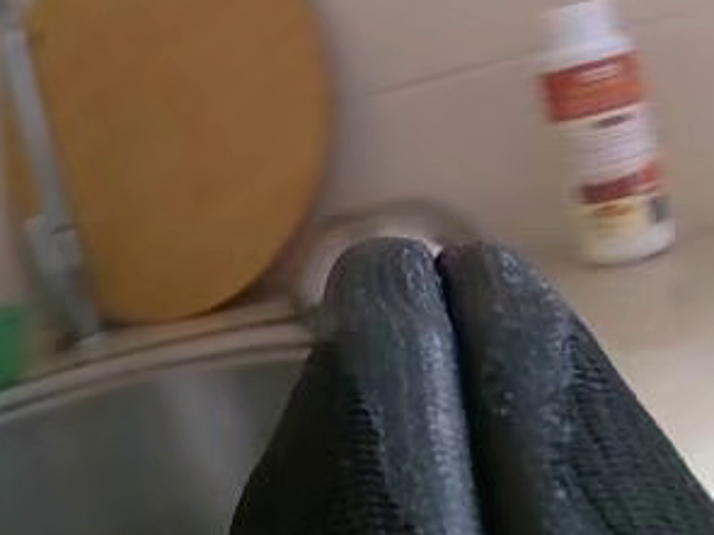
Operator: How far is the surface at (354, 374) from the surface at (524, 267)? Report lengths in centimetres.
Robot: 2.4 centimetres
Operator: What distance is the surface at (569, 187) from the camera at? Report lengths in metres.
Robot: 0.504 metres
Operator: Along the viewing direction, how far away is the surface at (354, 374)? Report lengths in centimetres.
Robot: 7.0 centimetres
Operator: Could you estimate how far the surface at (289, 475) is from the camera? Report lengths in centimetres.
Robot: 6.8 centimetres
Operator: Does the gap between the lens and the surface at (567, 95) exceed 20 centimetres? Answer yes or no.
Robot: Yes
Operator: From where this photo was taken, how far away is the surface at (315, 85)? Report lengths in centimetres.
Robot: 61.4 centimetres
